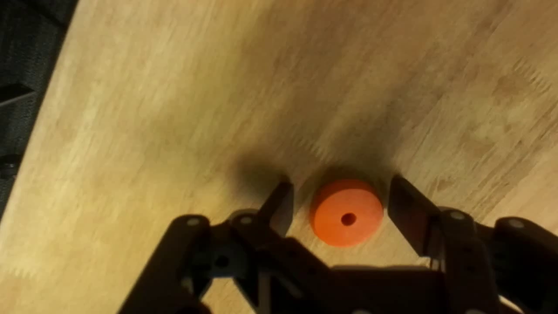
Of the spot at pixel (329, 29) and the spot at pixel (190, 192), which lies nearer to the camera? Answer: The spot at pixel (329, 29) is closer.
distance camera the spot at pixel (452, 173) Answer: About 16.6 centimetres.
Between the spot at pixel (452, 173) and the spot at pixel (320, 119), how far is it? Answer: It comes to 7.8 centimetres.
